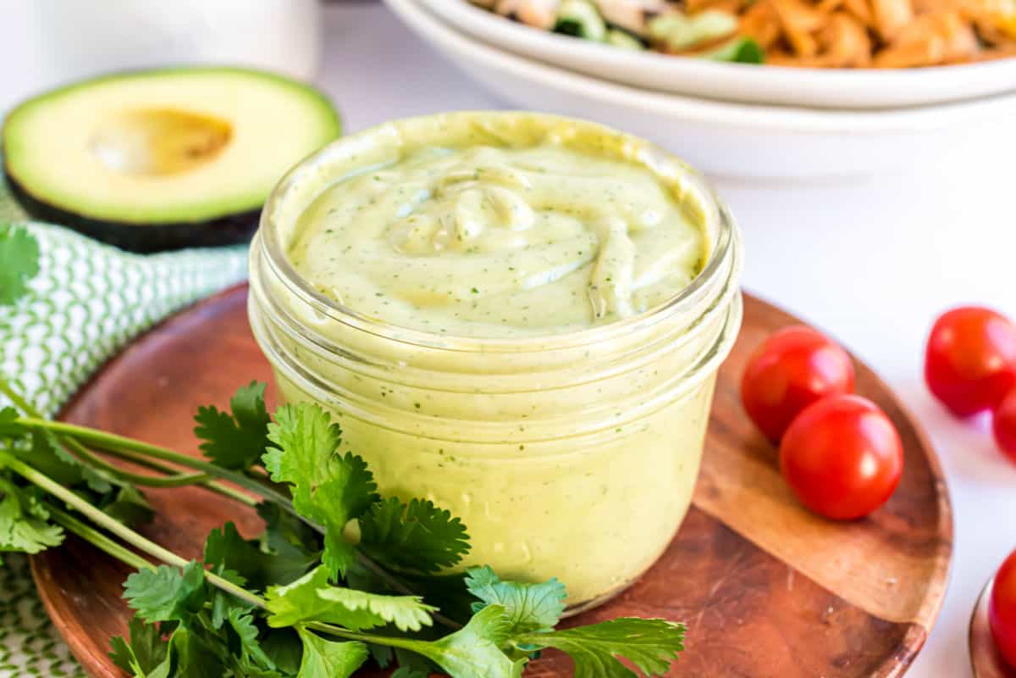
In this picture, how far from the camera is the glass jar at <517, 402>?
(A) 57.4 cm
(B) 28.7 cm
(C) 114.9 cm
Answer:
B
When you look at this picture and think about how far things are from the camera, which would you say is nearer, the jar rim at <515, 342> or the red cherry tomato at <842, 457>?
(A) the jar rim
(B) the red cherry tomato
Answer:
A
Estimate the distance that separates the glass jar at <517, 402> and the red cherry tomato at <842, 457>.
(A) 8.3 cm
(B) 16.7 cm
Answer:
A
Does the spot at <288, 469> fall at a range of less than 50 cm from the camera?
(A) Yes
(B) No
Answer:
A
